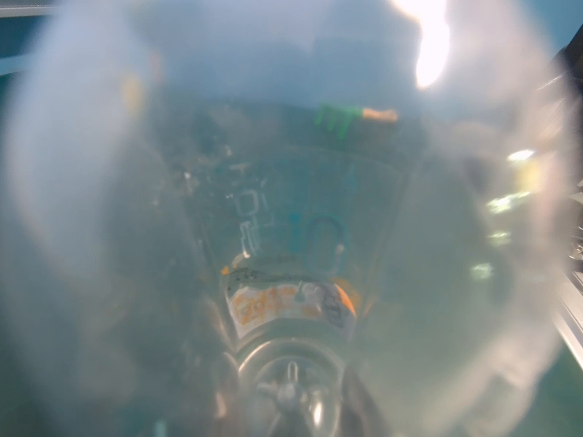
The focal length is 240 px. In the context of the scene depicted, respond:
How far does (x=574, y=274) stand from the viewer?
0.198 meters

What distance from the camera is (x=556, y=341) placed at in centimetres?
15.4

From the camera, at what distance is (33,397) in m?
0.110

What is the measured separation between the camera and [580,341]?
0.157 meters

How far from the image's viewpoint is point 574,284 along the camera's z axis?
19.0 centimetres

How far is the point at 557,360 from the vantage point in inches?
5.73

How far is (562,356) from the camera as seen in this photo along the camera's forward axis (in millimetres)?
148

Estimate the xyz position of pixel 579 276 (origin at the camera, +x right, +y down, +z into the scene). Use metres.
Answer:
(0.239, 0.044, 0.197)

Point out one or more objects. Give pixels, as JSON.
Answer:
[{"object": "blurred clear bottle", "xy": [288, 226]}]

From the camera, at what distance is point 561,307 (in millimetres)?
175
